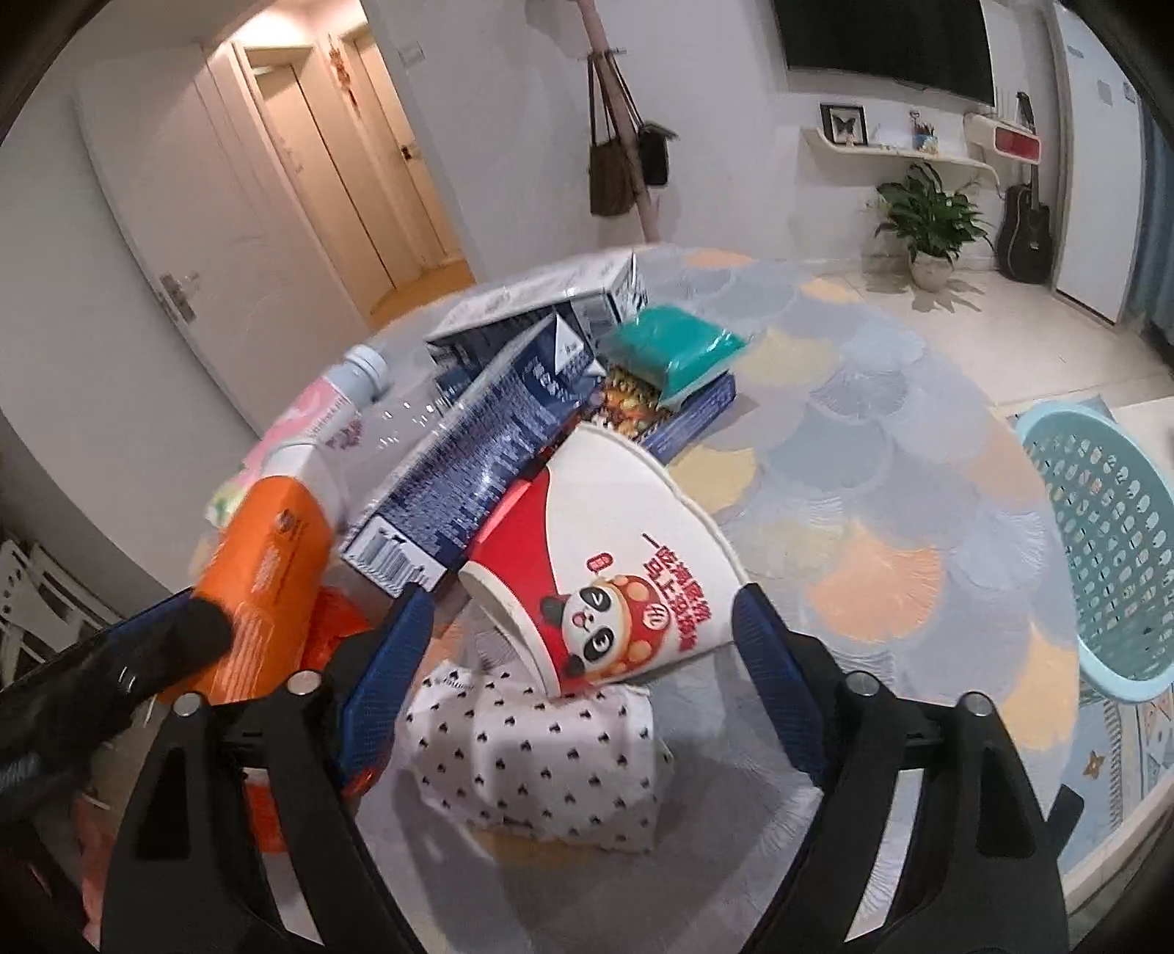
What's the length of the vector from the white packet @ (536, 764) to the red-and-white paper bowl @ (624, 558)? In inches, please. It comes to 2.7 inches.
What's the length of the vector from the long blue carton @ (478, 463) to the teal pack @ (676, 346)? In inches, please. It comes to 3.7 inches.
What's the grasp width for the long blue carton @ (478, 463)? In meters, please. Around 0.036 meters, I'd say.
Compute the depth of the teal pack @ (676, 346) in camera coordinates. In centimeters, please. Looks like 18.0 centimeters.
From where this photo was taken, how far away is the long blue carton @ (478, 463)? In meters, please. About 0.167 meters.
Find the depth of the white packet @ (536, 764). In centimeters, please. Its depth is about 11.4 centimeters.
